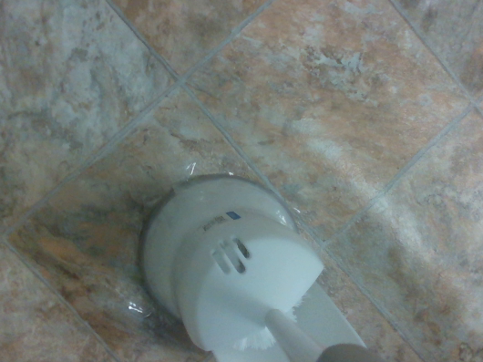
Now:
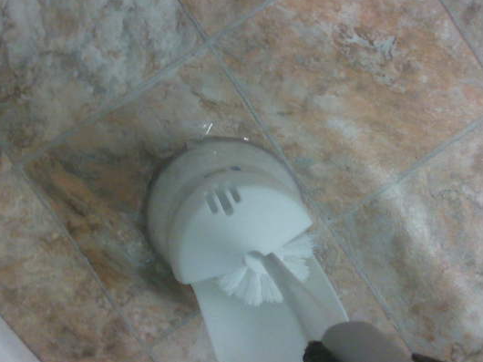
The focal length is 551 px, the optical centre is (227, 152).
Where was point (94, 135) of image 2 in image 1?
[76, 193]
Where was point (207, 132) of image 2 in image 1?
[191, 173]
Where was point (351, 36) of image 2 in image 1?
[318, 58]
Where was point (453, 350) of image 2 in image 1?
[460, 350]
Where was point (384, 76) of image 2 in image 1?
[355, 92]
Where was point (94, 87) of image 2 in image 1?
[69, 143]
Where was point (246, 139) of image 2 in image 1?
[231, 173]
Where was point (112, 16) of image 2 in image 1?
[78, 68]
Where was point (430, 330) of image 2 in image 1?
[436, 333]
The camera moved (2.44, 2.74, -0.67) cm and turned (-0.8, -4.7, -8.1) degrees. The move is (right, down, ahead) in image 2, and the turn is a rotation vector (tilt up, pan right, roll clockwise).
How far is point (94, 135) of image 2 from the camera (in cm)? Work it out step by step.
Same point in image 1: (76, 193)
Lens distortion: small
With the camera's turn undone = (76, 193) rotated by (0.8, 4.7, 8.1) degrees = (120, 166)
Shift in y = 166 - 135 = 31 px
Pixels from centre = 166 - 152 = 14 px
Depth = (focal length · move down - pixels from centre · move ahead) / shift = (551 · 2.74 - 14 · (-0.67)) / 31 = (1509.74 - (-9.38)) / 31 = 1519.12 / 31 = 49.0 cm
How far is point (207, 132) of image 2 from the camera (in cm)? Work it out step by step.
Same point in image 1: (191, 173)
Lens distortion: small
With the camera's turn undone = (191, 173) rotated by (0.8, 4.7, 8.1) degrees = (234, 163)
Shift in y = 163 - 132 = 31 px
Pixels from centre = 163 - 152 = 11 px
Depth = (focal length · move down - pixels from centre · move ahead) / shift = (551 · 2.74 - 11 · (-0.67)) / 31 = (1509.74 - (-7.37)) / 31 = 1517.11 / 31 = 48.9 cm
